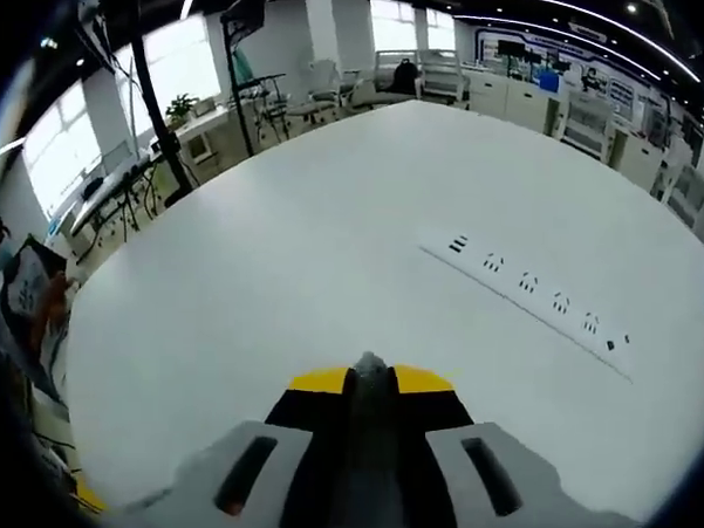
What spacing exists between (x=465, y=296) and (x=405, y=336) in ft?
0.217

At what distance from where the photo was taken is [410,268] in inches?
9.17

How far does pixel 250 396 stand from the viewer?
0.544ft

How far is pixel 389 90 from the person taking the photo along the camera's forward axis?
2.038 m

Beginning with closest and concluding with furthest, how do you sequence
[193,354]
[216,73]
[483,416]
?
1. [483,416]
2. [193,354]
3. [216,73]

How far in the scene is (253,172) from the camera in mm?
444

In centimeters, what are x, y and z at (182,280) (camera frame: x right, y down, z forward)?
(-22.0, 2.3, 26.6)

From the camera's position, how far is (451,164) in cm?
36.7

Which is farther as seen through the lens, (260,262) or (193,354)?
(260,262)

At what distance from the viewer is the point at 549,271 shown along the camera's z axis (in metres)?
0.202

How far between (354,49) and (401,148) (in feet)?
13.642

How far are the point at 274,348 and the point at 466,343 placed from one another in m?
0.157

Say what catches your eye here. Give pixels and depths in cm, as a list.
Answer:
- bare table (327, 253): 26.2 cm

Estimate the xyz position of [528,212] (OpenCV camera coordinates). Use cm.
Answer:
(23.7, -6.8, 26.7)

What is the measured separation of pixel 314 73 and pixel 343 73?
0.500m

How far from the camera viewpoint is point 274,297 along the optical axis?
0.758ft

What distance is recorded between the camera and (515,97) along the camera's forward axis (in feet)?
4.780

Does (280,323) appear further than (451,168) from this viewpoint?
No
